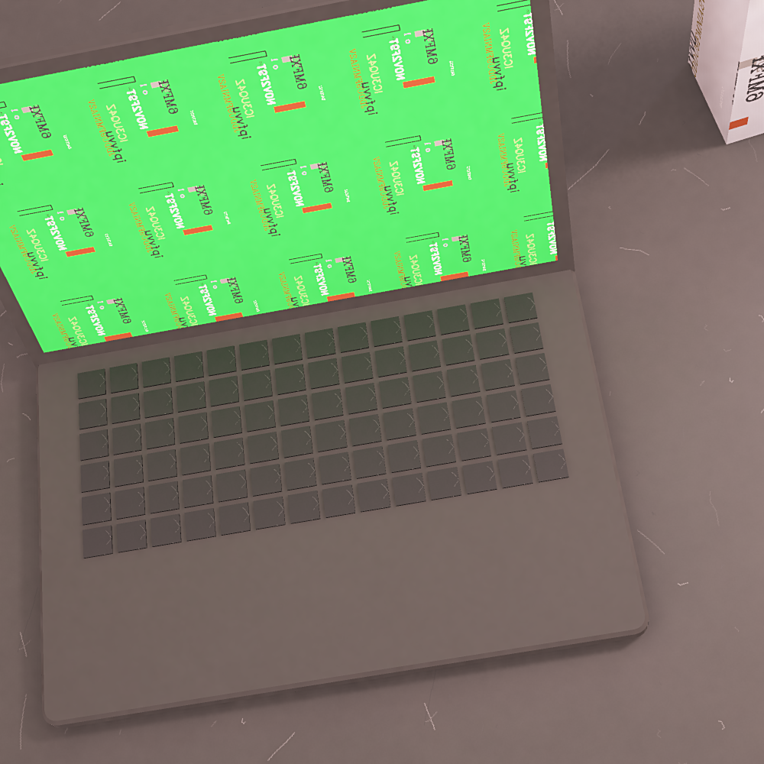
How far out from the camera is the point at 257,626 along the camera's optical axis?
2.282ft

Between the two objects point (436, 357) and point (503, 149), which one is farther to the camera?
point (436, 357)

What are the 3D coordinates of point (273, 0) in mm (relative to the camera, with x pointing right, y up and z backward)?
(-71, 249, -879)

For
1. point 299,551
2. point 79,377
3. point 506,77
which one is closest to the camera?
point 506,77

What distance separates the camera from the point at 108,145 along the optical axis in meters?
0.672

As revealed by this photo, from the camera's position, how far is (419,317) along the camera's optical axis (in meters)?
0.754

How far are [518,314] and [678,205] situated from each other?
118 millimetres

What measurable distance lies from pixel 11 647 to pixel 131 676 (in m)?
0.076

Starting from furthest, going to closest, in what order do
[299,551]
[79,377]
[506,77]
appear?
[79,377], [299,551], [506,77]

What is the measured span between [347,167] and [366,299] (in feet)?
0.306

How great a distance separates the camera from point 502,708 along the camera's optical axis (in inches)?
26.49

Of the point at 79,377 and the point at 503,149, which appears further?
the point at 79,377

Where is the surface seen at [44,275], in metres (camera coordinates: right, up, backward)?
(-0.183, 0.058, -0.729)

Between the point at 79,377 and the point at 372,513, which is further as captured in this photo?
the point at 79,377

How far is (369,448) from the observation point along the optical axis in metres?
0.726

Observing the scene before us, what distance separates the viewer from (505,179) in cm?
70.5

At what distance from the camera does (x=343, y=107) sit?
0.666 m

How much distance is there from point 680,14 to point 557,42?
7.7cm

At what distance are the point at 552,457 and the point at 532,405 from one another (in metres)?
0.032

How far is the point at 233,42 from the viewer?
63.5 cm

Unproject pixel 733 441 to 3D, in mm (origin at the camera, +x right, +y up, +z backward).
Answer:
(186, -31, -713)

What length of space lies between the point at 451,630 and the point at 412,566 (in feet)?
0.130

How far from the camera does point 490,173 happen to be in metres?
0.701
